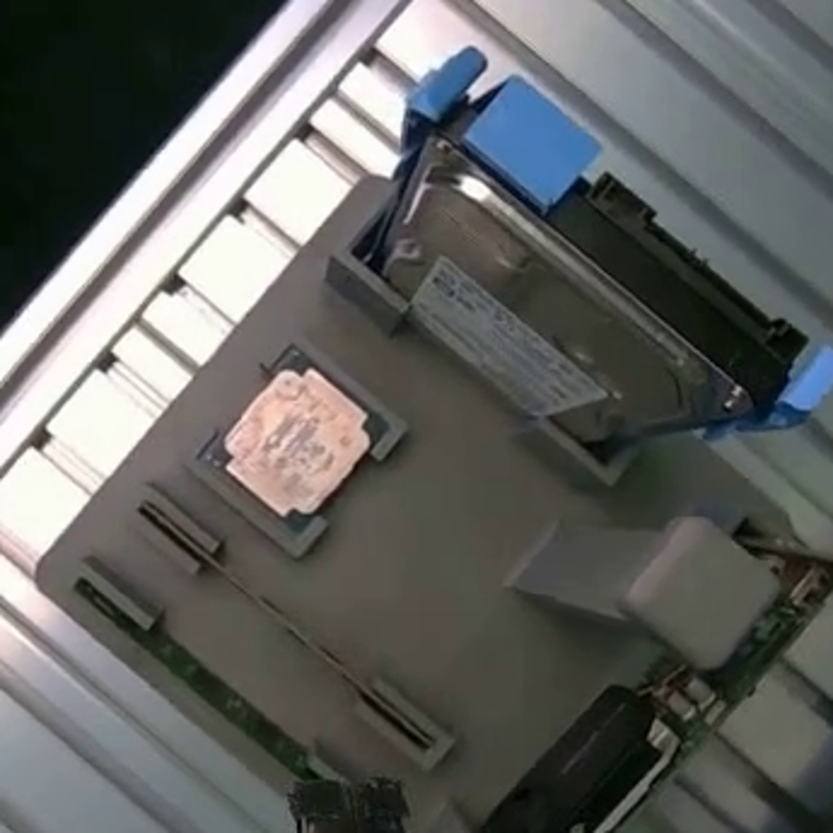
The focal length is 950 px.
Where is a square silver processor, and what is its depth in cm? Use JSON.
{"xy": [298, 438], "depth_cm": 35.1}
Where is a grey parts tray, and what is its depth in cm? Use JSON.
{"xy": [503, 481], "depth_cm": 36.4}
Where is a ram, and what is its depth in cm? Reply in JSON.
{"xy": [286, 619], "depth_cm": 33.6}
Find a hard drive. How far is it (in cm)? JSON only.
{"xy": [575, 310], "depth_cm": 23.6}
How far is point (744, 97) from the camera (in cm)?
37.6
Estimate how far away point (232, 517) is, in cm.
36.3
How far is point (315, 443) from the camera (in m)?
0.351
